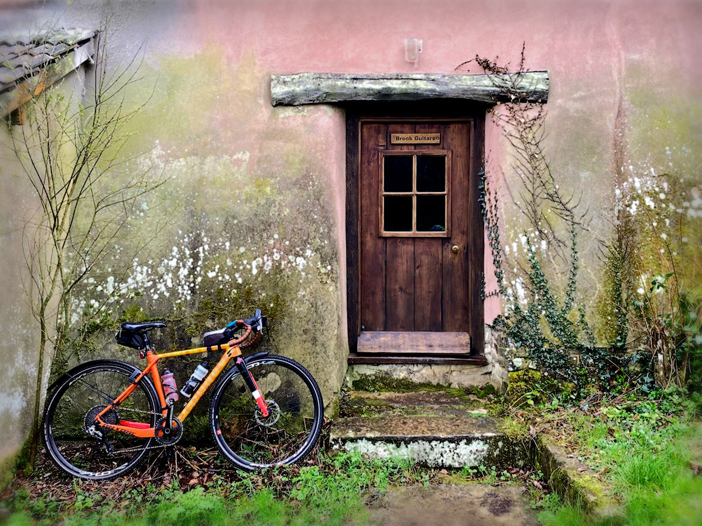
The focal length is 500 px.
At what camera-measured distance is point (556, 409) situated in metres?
3.76

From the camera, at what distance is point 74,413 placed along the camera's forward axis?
3.79 meters

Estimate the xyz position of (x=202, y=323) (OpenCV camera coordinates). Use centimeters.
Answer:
(-112, 46, 381)

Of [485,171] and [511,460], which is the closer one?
[511,460]

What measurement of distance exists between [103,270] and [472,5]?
11.4 ft

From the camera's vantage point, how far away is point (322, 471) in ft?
11.0

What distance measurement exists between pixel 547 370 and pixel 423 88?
7.79ft

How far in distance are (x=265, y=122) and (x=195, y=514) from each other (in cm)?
271

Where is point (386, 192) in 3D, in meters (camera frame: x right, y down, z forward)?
(0.30, -0.61, 4.34)

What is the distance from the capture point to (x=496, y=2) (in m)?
3.89

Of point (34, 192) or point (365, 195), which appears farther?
point (365, 195)

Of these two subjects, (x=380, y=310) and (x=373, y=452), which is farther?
(x=380, y=310)

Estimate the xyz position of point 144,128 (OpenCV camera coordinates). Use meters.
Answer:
(-1.56, -1.02, 3.82)

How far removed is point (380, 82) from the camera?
3850 mm

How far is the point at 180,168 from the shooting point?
383 cm

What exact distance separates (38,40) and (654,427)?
493cm

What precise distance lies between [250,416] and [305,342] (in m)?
0.68

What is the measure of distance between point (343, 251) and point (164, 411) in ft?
5.89

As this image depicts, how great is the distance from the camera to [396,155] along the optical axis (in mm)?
4301

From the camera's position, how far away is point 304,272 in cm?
384

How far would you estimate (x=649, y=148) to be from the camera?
3.88 metres
